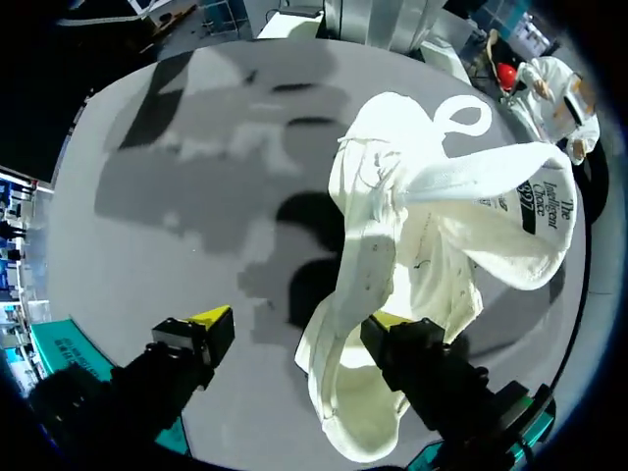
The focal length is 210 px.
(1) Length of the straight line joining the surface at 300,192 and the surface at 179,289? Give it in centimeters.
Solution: 16.9
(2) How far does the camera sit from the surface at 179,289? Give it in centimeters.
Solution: 19.3
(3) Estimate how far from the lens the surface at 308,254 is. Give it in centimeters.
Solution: 19.1
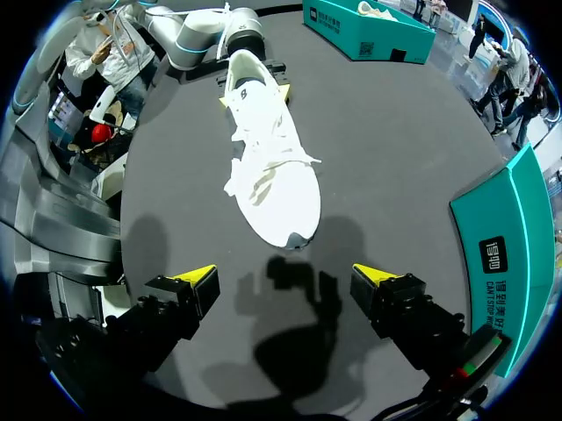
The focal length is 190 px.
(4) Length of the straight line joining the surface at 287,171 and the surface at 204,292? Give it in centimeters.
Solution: 14.3
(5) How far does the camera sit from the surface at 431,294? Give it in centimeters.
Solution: 18.7
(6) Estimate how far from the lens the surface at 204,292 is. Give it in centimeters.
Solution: 8.4
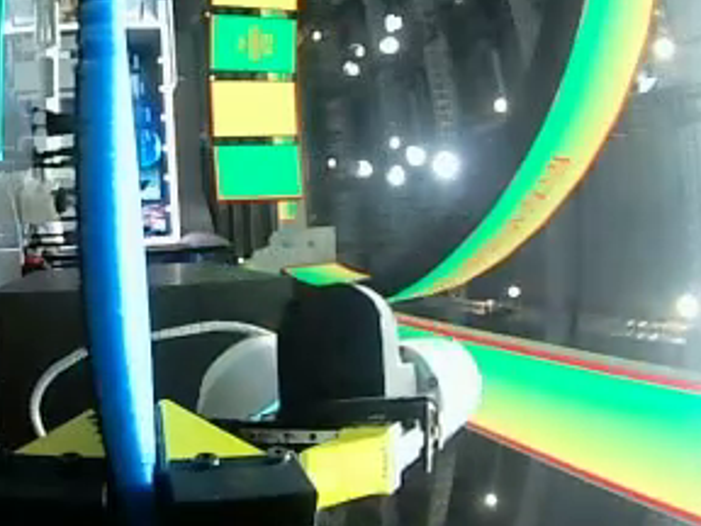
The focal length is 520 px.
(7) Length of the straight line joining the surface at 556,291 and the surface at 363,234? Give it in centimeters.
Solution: 291.5
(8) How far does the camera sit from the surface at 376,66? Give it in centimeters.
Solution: 658.8
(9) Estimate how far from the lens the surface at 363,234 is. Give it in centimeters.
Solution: 700.5
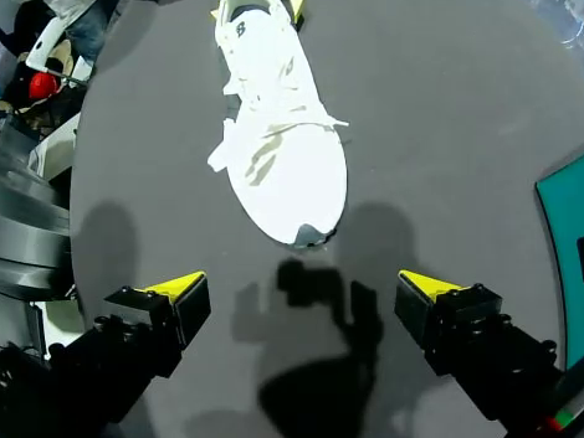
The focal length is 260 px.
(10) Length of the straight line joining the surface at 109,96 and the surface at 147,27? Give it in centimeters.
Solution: 16.9
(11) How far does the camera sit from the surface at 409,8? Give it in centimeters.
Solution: 27.6
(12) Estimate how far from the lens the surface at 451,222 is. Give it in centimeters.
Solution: 22.4
